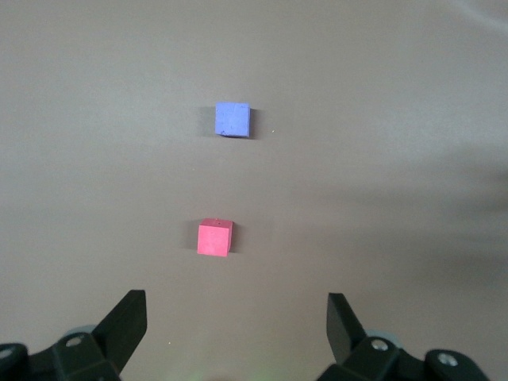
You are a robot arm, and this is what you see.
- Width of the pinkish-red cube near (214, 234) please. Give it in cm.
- Looks like 6.3 cm.
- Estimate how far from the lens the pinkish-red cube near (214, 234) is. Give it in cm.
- Depth: 60.6 cm.
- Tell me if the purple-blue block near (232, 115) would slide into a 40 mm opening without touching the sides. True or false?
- False.
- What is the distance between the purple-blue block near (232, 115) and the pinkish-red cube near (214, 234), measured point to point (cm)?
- Roughly 23.1 cm.
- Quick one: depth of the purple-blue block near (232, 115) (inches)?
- Roughly 22.5 in.
